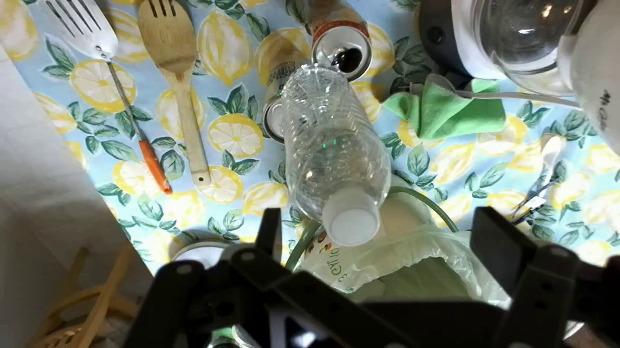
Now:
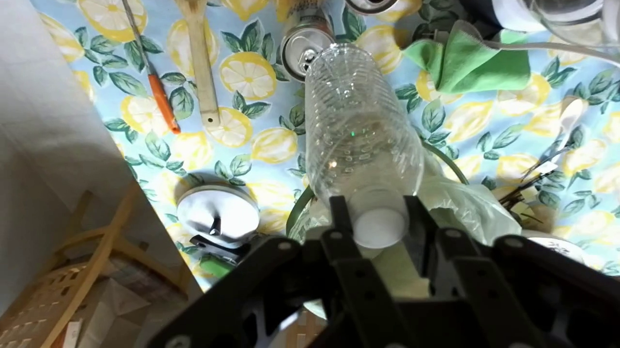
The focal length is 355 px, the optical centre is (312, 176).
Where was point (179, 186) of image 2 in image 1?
[174, 244]
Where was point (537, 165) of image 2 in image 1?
[526, 200]
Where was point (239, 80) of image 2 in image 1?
[227, 140]
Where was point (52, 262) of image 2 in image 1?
[47, 326]
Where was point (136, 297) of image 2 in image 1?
out of view
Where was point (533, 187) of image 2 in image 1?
[525, 222]
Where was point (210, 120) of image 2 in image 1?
[201, 179]
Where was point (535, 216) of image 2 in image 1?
hidden
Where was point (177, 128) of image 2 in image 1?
[169, 189]
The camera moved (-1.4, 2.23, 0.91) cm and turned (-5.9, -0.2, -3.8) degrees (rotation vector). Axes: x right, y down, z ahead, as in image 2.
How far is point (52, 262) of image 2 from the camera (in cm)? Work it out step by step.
In image 1: (47, 326)
Lens distortion: small
Corrected for the turn = (47, 326) rotated by (5.9, 0.2, 3.8) degrees = (50, 267)
Disparity in y = 267 - 262 = 5 px, too small to triangulate
Depth by eye ≈ 145.5 cm
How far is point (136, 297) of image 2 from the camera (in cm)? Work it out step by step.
In image 1: out of view, so can't triangulate
Depth by eye ≈ 153.4 cm
